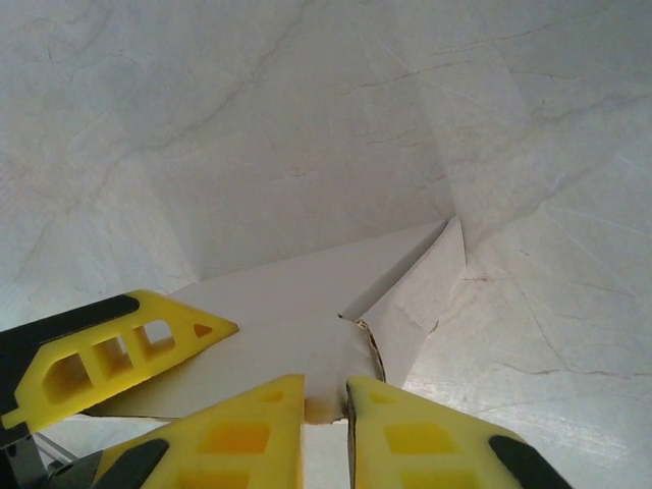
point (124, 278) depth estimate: 367 mm.
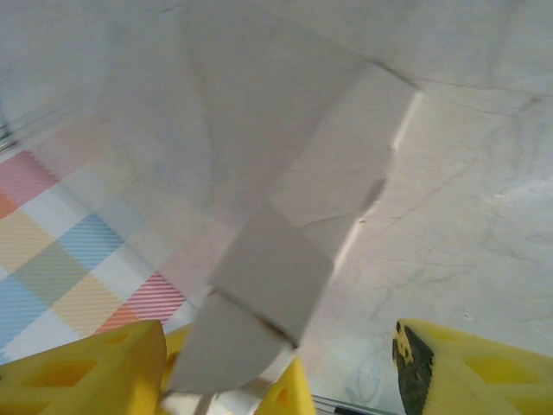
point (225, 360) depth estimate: 82 mm.
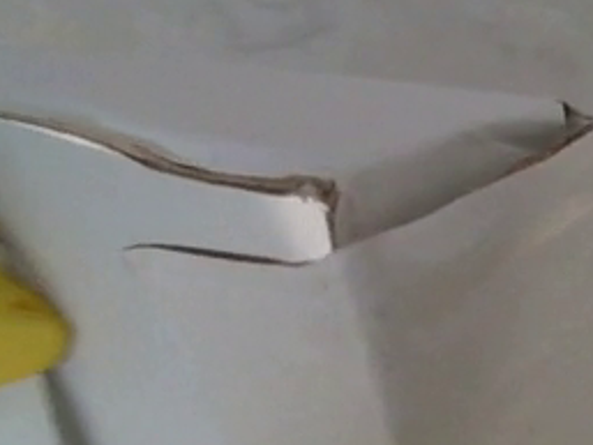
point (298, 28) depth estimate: 489 mm.
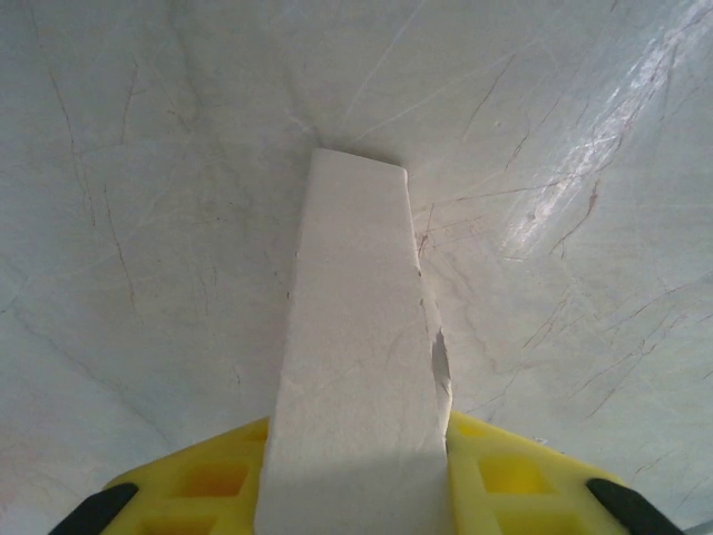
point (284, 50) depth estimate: 113 mm.
